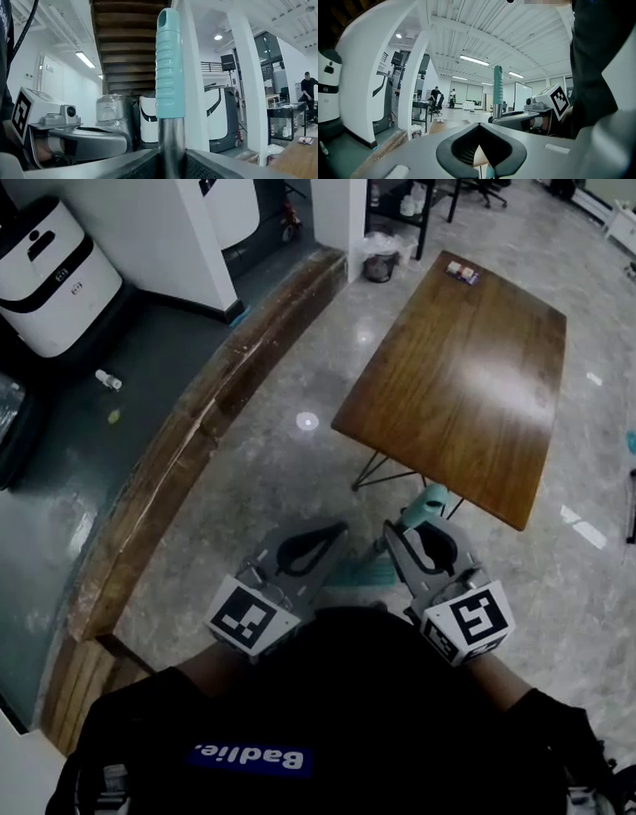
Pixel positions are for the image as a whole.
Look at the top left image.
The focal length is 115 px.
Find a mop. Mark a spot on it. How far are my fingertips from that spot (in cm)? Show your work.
Where the fingertips would meet: pixel (167, 145), depth ≈ 10.7 cm
Mop: pixel (167, 76), depth ≈ 9.1 cm
Forward = object depth - fingertip depth = 9.1 - 10.7 = -1.6 cm
Right of the fingertips ≈ 0.1 cm
Down from the fingertips ≈ -6.4 cm
Straight-line distance = sqrt(forward^2 + right^2 + down^2) = sqrt((-1.6)^2 + 0.1^2 + (-6.4)^2) = 6.6 cm
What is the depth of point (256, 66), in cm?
143.1
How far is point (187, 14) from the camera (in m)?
1.422
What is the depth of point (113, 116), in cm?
170.8
